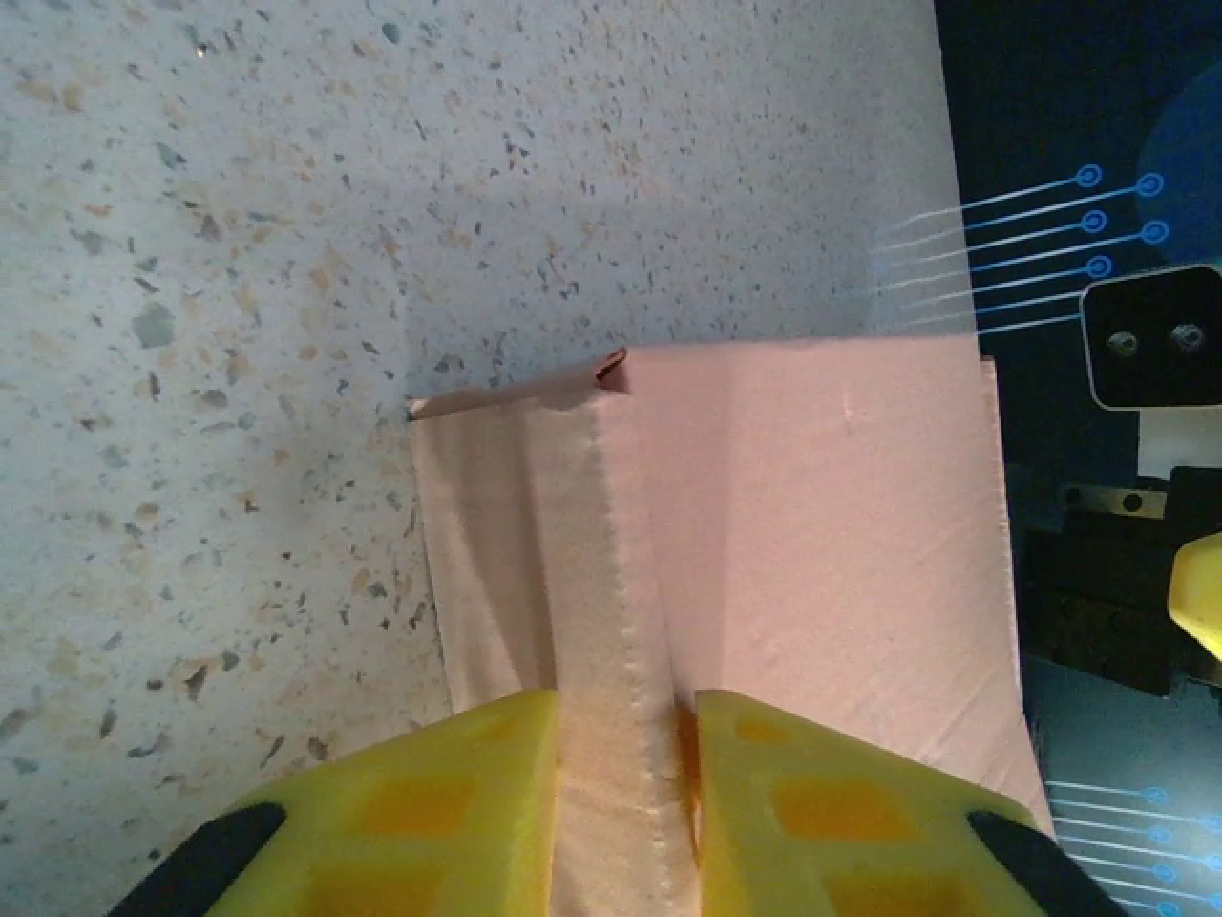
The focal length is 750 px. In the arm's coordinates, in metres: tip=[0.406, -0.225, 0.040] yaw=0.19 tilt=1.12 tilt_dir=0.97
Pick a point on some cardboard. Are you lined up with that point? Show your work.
Cardboard: at (760, 520)
Going straight down, the gripper lands at: (621, 730)
Gap right in the picture ≈ 0.022 m
Gap up in the picture ≈ 0.028 m
Picture right, in the arm's axes = (cos(yaw), sin(yaw)) = (cos(0.19), sin(0.19)) = (0.982, 0.189)
Picture up, in the arm's axes = (-sin(yaw), cos(yaw)) = (-0.189, 0.982)
Move = gap right × picture right + gap up × picture up = 0.022 × (0.982, 0.189) + 0.028 × (-0.189, 0.982) = (0.016, 0.032) m
New position = tip + move = (0.406, -0.225) + (0.016, 0.032) = (0.422, -0.193) m
Length of the move = √(0.016² + 0.032²) = 0.036 m
Lined up (within 0.02 m)? 0.036 ≥ 0.02, so no
